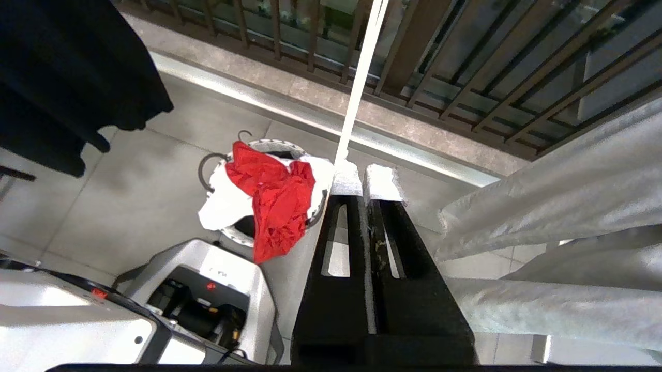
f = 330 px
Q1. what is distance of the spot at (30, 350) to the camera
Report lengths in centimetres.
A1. 27.8 centimetres

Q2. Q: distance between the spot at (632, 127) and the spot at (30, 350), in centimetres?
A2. 74.0 centimetres

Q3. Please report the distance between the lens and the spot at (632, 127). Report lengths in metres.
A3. 0.476 metres

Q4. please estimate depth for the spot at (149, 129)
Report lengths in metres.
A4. 1.431 metres

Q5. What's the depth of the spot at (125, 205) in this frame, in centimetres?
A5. 136.1 centimetres

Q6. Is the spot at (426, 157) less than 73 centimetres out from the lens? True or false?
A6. false

